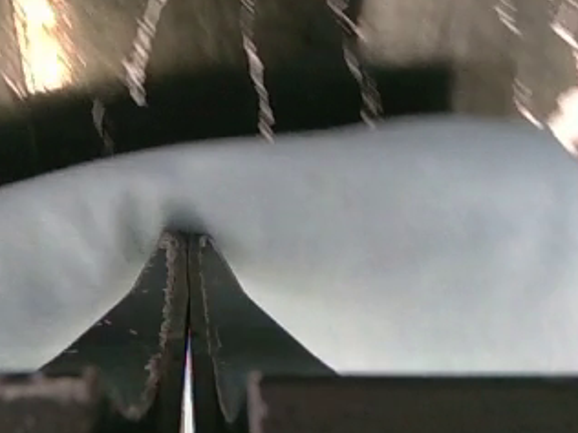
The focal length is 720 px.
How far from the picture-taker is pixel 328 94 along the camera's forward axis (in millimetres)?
170

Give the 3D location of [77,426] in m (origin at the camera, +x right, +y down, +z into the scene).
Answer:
(-0.010, 0.010, 0.034)

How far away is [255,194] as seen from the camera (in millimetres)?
162

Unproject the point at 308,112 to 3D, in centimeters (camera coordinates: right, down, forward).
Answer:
(0.4, -2.5, 17.2)

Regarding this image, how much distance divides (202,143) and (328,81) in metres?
0.034

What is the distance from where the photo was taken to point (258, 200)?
162 millimetres

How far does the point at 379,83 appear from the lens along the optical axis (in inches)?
6.65

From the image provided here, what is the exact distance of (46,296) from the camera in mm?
164

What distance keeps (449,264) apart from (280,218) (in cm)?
3.8

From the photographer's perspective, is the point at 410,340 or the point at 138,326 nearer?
the point at 138,326

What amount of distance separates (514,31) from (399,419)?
14.6 cm

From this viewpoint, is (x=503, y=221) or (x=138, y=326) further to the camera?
(x=503, y=221)

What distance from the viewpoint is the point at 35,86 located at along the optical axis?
167 mm

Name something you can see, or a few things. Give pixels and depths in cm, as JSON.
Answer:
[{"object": "cloth", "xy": [390, 243], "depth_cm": 16.2}]

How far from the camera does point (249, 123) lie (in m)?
0.173

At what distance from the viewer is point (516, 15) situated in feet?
0.533
